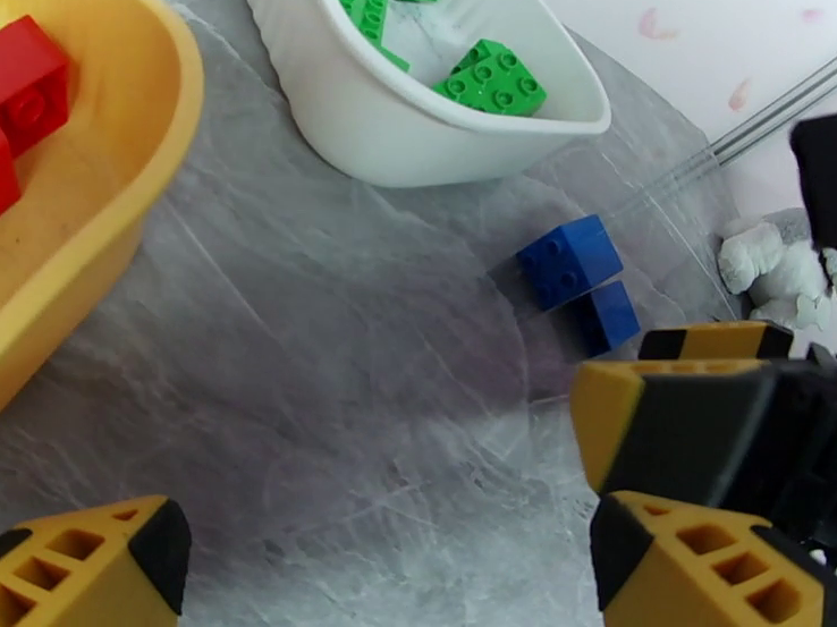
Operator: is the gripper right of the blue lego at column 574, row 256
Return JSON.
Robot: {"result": false}
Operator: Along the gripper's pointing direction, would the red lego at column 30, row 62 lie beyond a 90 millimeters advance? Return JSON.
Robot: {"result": false}
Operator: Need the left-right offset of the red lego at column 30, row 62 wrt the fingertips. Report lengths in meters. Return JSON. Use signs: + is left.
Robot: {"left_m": 0.119}
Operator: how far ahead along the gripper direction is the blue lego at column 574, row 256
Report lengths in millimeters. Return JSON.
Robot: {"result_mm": 127}
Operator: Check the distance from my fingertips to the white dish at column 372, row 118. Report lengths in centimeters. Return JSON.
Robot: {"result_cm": 12.3}
